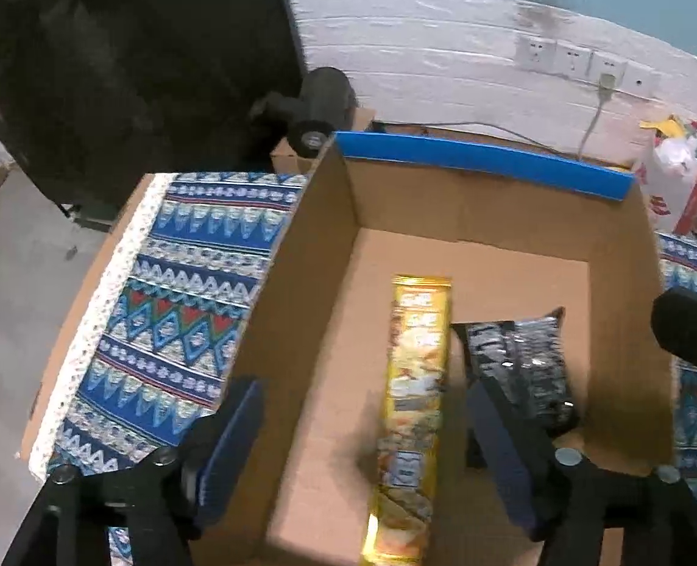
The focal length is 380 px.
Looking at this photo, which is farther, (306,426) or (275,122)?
(275,122)

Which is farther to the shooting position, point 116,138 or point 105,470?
point 116,138

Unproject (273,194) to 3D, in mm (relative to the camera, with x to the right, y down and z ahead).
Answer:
(-78, -92, 377)

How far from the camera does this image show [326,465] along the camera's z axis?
0.803 feet

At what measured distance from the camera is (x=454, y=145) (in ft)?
0.757

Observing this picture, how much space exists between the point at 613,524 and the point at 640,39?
87.8 centimetres

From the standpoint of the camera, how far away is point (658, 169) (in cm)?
54.0

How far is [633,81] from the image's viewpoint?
1.818ft

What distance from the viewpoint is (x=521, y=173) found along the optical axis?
9.02 inches

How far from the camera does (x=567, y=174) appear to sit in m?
0.213

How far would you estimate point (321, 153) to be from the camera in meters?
0.244

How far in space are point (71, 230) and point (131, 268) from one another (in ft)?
3.116

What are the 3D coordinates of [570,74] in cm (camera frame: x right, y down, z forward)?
(48.1, -46.0, 61.8)

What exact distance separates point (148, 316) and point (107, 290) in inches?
2.85

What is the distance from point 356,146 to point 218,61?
46.1cm

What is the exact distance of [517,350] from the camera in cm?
23.4

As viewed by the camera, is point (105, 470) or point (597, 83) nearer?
point (105, 470)

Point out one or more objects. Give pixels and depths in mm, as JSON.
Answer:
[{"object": "black snack pack", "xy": [524, 367], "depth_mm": 227}, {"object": "patterned cloth", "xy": [170, 312], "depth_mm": 338}, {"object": "open cardboard box", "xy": [318, 262], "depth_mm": 266}, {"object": "long yellow snack pack", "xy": [412, 421], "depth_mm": 224}]
